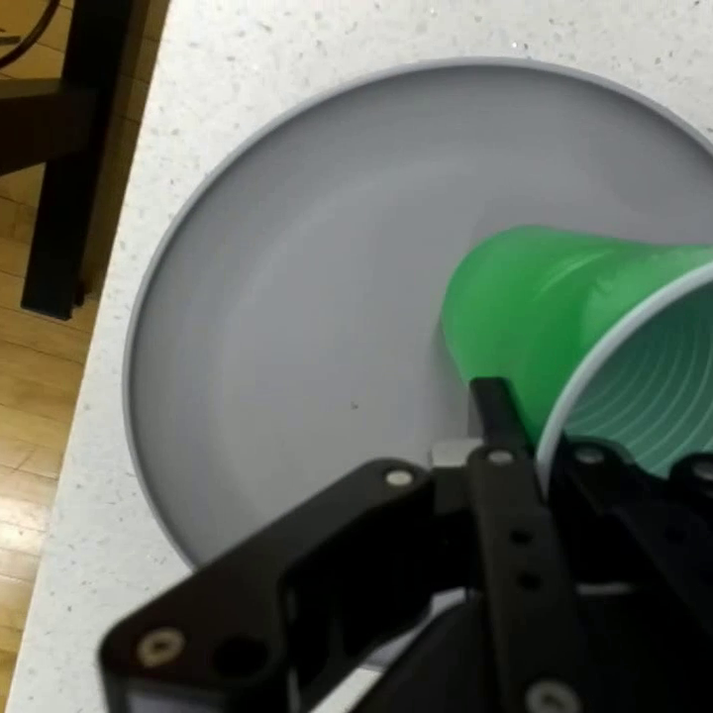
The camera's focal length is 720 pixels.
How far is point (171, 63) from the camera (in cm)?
25.0
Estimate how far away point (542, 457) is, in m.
0.13
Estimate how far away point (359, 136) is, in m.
0.25
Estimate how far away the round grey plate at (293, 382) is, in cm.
26.3
